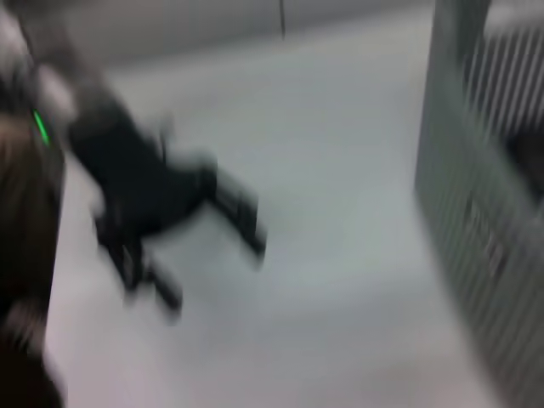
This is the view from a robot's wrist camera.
At what distance from the camera does the spot at (297, 138) appear, in inches? Reply in plain English.
In camera coordinates, the spot at (297, 138) has a depth of 23.9 inches.

At what distance from the camera does the spot at (240, 124) appear, in inches? Reply in plain English.
In camera coordinates, the spot at (240, 124) has a depth of 25.0 inches.

At what distance from the camera does the spot at (115, 51) appear, in inches? Reply in plain English.
In camera coordinates, the spot at (115, 51) has a depth of 31.9 inches.

At what distance from the camera does the spot at (257, 133) appear, in inches? Reply in plain English.
In camera coordinates, the spot at (257, 133) has a depth of 24.4 inches.

At what distance from the camera does the spot at (144, 31) appear, in inches? Reply in plain English.
In camera coordinates, the spot at (144, 31) has a depth of 31.1 inches.

At what distance from the camera does the spot at (284, 55) appear, in inches? Reply in plain English.
In camera coordinates, the spot at (284, 55) has a depth of 28.4 inches.

is the camera less than 30 inches away from the spot at (404, 276)
Return a boolean.
True

Between the spot at (240, 124) and the spot at (115, 51), what's the distance, in inches? Reply in plain English.
Going straight from the spot at (240, 124) to the spot at (115, 51) covers 12.1 inches.

